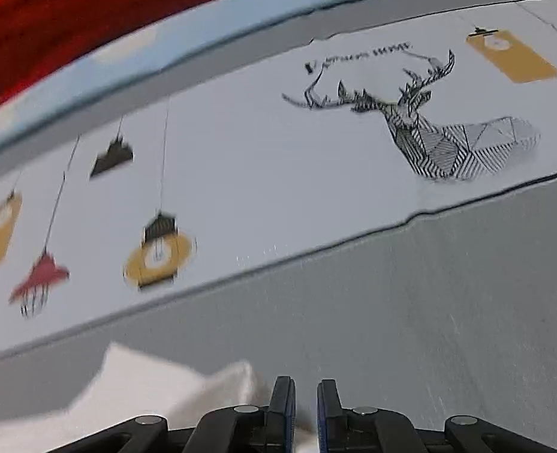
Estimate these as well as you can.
between point (x=515, y=300) and point (x=515, y=95) which is further from camera
(a) point (x=515, y=300)
(b) point (x=515, y=95)
=> b
So which is further, point (x=288, y=198) or point (x=73, y=177)?
(a) point (x=73, y=177)
(b) point (x=288, y=198)
=> a
Find the depth of point (x=78, y=192).
(a) 47 cm
(b) 18 cm
(c) 29 cm
=> a
Taking depth into account, what's the distance between point (x=288, y=198) and point (x=78, y=192)?
(a) 26 cm
(b) 41 cm
=> a
